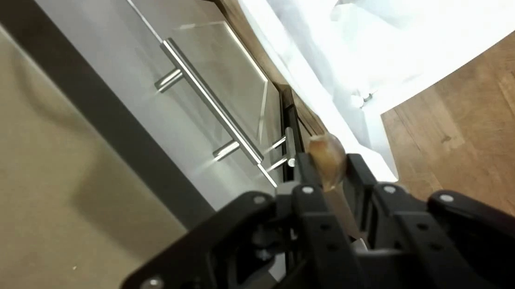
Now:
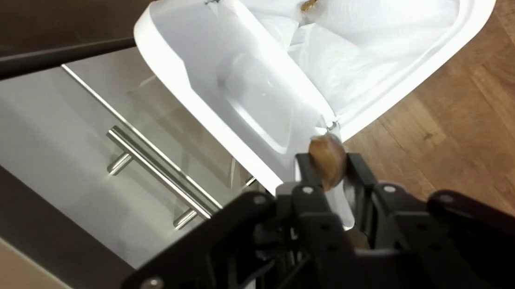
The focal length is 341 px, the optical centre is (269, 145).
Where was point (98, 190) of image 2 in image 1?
[147, 99]
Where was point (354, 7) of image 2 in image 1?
out of view
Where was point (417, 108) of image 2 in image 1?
[438, 109]
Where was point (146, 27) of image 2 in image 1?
out of view
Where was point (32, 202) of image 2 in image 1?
[94, 79]
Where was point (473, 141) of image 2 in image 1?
[491, 149]
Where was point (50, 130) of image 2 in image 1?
[105, 31]
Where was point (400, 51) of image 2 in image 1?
[445, 32]
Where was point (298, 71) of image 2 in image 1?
[339, 38]
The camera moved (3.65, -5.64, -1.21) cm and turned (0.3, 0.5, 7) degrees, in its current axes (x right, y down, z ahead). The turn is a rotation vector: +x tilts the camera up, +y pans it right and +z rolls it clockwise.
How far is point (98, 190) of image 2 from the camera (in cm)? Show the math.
Same point in image 1: (147, 99)
Lens distortion: small
Without the rotation = (147, 99) rotated by (-0.3, -0.5, -7) degrees = (139, 116)
Shift in y = 116 - 190 = -74 px
Pixels from centre = 116 - 145 = -29 px
Depth = (focal length · move down - pixels from centre · move ahead) / shift = (341 · (-5.64) - (-29) · (-1.21)) / (-74) = (-1923.24 - 35.09) / (-74) = -1958.33 / (-74) = 26.5 cm
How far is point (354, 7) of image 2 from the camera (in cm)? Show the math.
Same point in image 1: out of view, so can't triangulate
Estimated depth ≈ 73.6 cm
